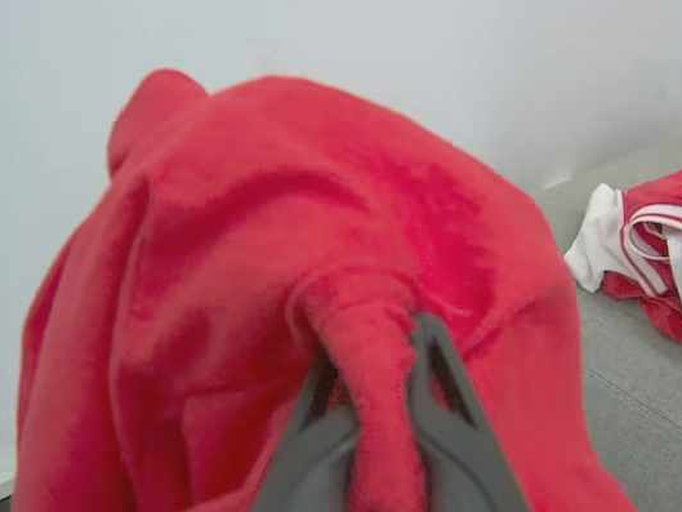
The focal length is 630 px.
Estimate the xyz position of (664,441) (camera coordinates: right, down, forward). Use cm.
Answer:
(21.8, 12.5, 40.5)

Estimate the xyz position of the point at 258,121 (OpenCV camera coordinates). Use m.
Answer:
(-0.013, -0.021, 0.103)

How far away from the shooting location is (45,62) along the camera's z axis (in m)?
0.511

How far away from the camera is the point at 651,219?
1.418ft

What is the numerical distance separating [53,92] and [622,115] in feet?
3.126

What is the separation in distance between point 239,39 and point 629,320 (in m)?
0.427

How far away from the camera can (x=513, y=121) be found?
36.56 inches

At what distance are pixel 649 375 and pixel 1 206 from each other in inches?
20.79

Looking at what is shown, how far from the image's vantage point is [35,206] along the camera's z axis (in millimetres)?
556

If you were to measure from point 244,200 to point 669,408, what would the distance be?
411 millimetres

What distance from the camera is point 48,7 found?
0.495 m

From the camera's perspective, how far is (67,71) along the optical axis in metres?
0.524

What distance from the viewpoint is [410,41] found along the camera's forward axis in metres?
0.736

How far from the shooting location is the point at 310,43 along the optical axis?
0.653 metres

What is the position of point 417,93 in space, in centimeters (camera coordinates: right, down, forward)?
(9.5, -19.9, 77.8)

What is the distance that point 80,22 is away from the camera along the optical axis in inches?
20.18
